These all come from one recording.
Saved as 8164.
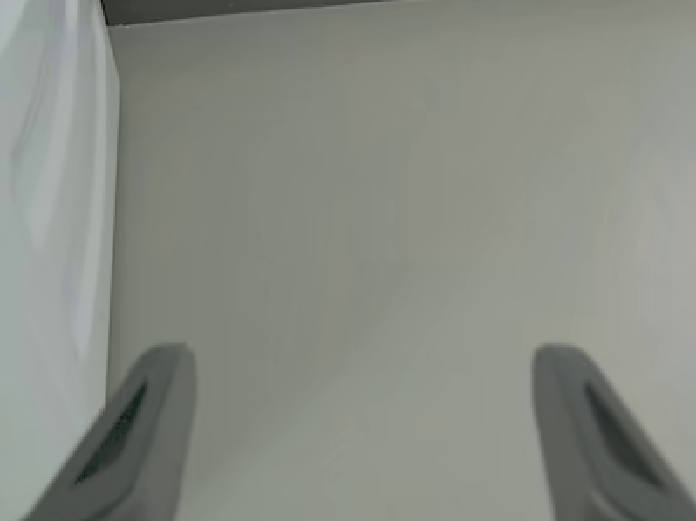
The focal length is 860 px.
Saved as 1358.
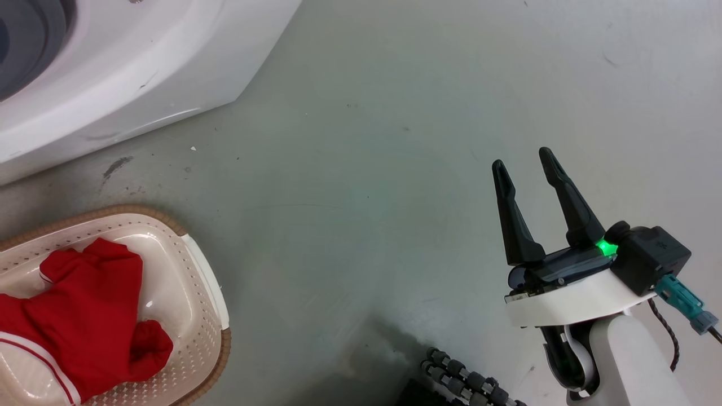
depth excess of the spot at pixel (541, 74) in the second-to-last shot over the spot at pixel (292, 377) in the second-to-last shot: 0.235 meters
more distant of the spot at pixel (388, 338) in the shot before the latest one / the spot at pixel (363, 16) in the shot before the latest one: the spot at pixel (363, 16) in the shot before the latest one
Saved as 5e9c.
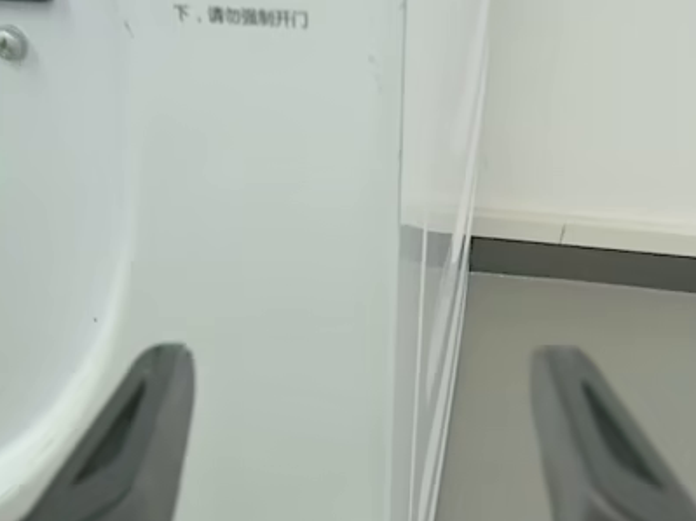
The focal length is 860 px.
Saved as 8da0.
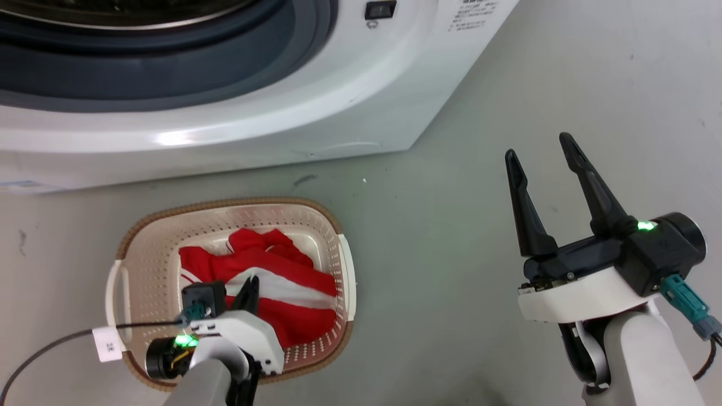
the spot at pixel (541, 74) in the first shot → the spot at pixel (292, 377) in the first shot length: 0.416 meters
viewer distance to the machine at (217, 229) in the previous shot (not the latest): 0.220 meters
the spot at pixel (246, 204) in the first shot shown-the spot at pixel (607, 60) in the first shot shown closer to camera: the spot at pixel (246, 204) in the first shot shown
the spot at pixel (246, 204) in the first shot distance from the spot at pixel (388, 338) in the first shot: 0.180 meters
